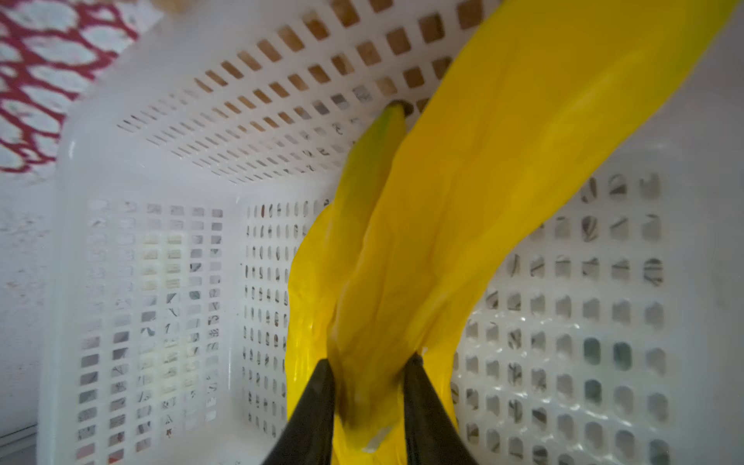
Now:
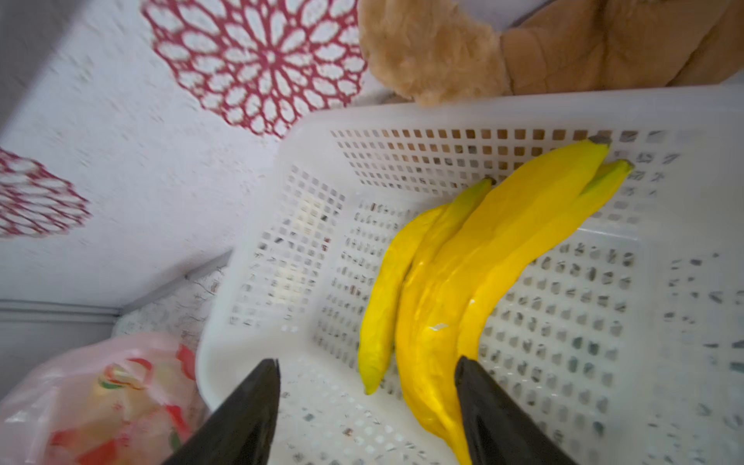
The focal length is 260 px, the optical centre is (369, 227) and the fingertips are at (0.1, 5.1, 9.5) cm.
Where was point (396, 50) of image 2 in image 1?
out of view
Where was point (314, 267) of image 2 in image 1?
[209, 325]
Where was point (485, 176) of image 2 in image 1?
[389, 106]
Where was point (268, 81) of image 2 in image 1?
out of view
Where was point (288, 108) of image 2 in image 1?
[32, 112]
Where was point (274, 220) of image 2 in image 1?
[102, 292]
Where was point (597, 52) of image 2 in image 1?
out of view
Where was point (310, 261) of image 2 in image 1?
[198, 320]
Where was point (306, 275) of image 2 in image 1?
[199, 342]
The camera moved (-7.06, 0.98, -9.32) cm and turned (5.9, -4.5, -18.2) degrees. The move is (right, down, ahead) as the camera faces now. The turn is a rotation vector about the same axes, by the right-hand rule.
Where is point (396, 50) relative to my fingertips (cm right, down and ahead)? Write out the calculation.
Match in image 1: out of view, so can't triangulate
Depth ≈ 16.4 cm
Right of the camera ≈ 1.7 cm
Down from the camera ≈ -10.4 cm
From the fingertips = (right, down, depth) − fingertips = (1.7, -10.4, 16.4) − (0.1, 5.1, 9.5) = (1.6, -15.5, 6.9) cm
Between the fingers? no
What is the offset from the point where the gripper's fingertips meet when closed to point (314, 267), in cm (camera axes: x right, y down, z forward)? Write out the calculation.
Match in image 1: (209, 325)
Lens distortion: small
Without the rotation = (209, 325) rotated by (-5.9, 4.5, 18.2) degrees = (205, 299)
Parallax in x = 205 − 314 = -109 px
Pixels from centre = 205 − 369 = -164 px
Depth = (focal length × move right − pixels from centre × move ahead) ÷ parallax = (260 × (-7.06) − (-164) × (-9.32)) ÷ (-109) = (-1835.6 − 1528.48) ÷ (-109) = -3364.08 ÷ (-109) = 30.9 cm
Right of the camera ≈ -6.4 cm
Down from the camera ≈ 4.4 cm
From the fingertips = (right, down, depth) − fingertips = (-6.4, 4.4, 30.9) − (0.1, 5.1, 9.5) = (-6.5, -0.7, 21.4) cm
Between the fingers? no
